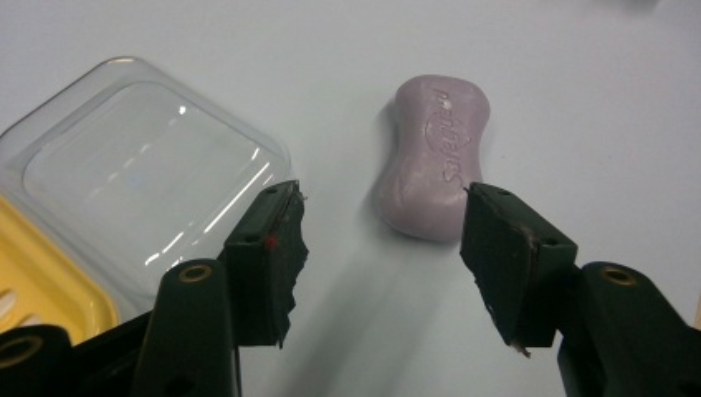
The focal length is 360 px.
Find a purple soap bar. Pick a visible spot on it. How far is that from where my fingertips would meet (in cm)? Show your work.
Where the fingertips would meet: at (383, 219), depth ≈ 11.2 cm
Purple soap bar: at (442, 105), depth ≈ 17.6 cm
Forward = object depth - fingertip depth = 17.6 - 11.2 = 6.4 cm
Right of the fingertips ≈ 3.5 cm
Down from the fingertips ≈ -5.2 cm
Total distance = √(forward² + right² + down²) = √(6.4² + 3.5² + (-5.2)²) = 9.0 cm
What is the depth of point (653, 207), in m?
0.188
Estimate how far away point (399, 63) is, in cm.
23.2
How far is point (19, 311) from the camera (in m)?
0.151
